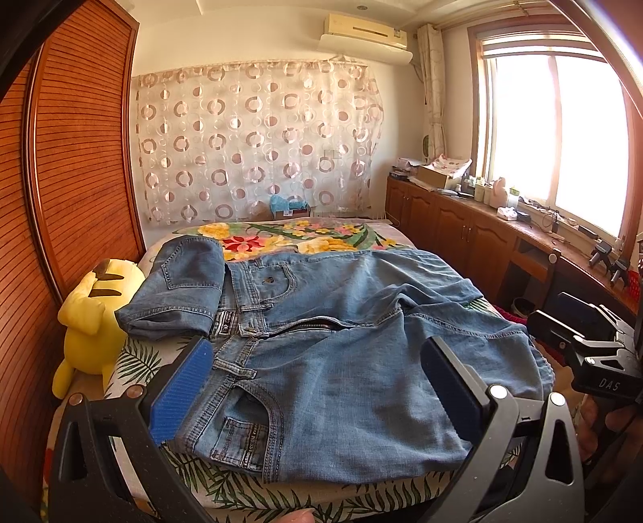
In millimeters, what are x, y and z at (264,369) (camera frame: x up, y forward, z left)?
(-114, 267, 58)

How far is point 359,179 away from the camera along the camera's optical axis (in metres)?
2.140

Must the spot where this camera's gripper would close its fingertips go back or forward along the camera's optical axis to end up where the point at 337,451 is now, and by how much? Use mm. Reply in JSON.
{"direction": "forward", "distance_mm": 58}

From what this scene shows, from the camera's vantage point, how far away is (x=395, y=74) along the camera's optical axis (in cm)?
171.4

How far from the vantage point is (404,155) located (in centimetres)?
212.4

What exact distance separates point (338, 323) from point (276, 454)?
195 mm

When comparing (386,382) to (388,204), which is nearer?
(386,382)

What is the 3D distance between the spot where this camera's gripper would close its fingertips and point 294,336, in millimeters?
190

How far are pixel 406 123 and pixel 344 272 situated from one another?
2214 millimetres

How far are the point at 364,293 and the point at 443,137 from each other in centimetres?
207.5

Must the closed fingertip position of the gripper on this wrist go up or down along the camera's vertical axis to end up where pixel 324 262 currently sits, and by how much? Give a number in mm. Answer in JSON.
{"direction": "up", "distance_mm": 53}

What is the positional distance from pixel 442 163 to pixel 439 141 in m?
0.243

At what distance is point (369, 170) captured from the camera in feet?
6.950

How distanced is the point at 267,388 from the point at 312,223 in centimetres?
134.7

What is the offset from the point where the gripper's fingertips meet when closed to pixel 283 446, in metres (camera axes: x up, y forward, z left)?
(-0.129, 0.060, 0.029)

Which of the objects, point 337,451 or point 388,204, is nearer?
point 337,451

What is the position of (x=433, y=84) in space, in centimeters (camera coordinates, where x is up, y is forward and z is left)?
(161.6, 152.7, -103.3)

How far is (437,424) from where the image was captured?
206mm

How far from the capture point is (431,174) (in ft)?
5.661

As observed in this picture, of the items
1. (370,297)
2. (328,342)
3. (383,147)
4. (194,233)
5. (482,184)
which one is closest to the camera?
(328,342)

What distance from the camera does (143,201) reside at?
1.762m

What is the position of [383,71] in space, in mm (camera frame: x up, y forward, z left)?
(1837, 1685, -637)

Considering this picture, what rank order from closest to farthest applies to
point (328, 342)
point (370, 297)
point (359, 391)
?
point (359, 391)
point (328, 342)
point (370, 297)

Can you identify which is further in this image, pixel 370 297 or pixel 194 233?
pixel 194 233

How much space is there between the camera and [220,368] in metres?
0.261

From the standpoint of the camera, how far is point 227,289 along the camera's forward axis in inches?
17.24

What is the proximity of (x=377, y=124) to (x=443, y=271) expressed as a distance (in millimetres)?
1964
